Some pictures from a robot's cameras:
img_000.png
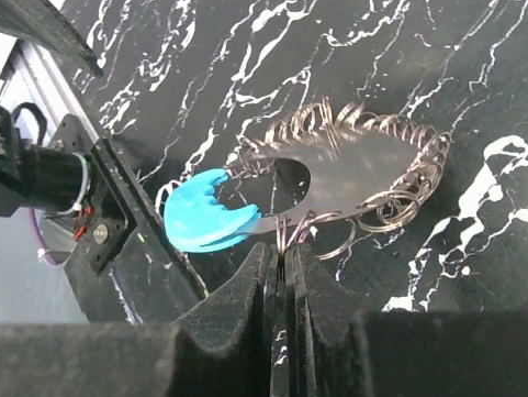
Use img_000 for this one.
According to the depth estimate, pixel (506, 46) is 224 mm from the camera.
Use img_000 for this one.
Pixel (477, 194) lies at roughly 222 mm from the camera.
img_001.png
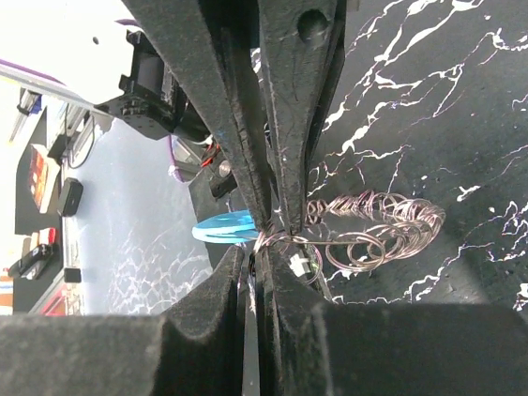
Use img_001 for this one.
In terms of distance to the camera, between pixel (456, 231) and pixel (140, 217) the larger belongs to pixel (140, 217).
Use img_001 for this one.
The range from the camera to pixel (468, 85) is 260 mm.
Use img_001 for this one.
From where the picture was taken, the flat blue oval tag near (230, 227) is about 170 mm away.
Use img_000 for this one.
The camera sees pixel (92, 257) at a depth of 433 mm.
